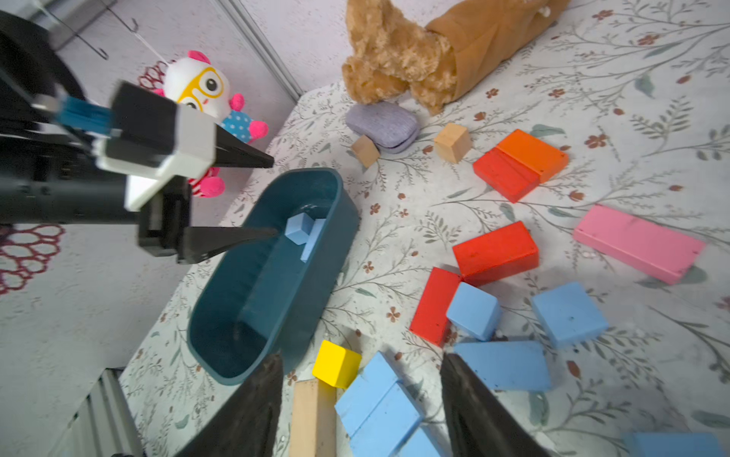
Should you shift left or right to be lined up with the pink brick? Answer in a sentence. The pink brick lies to the gripper's right.
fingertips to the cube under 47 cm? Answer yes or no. Yes.
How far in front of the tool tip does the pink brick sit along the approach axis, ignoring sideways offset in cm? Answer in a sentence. The pink brick lies ahead of the gripper tips, along the gripper axis, by 9.3 cm.
